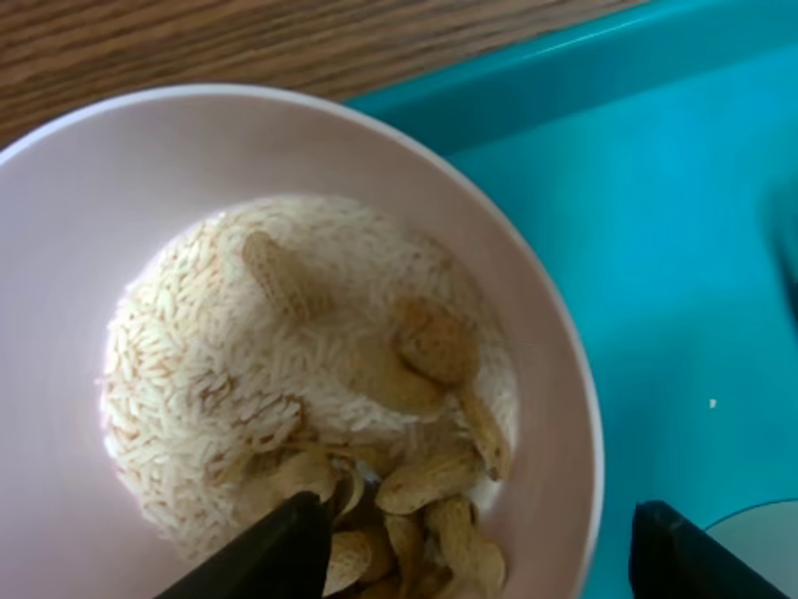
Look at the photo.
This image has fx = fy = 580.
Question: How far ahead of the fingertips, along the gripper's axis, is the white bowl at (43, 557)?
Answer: about 0.2 inches

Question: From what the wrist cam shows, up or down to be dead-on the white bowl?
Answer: down

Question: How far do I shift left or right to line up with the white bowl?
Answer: 3.2 inches to the left

